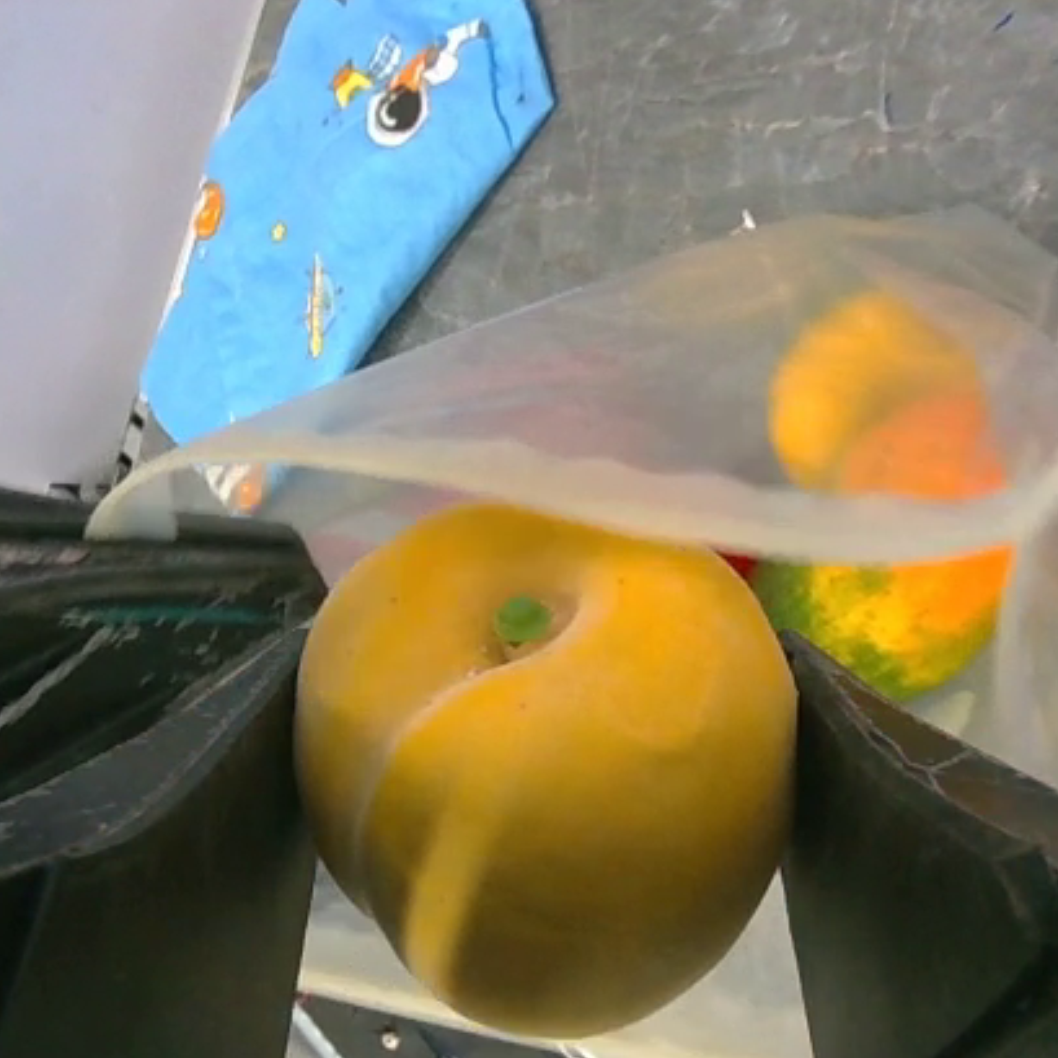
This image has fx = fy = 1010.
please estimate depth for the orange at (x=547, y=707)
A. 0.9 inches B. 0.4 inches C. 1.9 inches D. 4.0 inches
D
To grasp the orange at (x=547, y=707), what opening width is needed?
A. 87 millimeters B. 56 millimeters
B
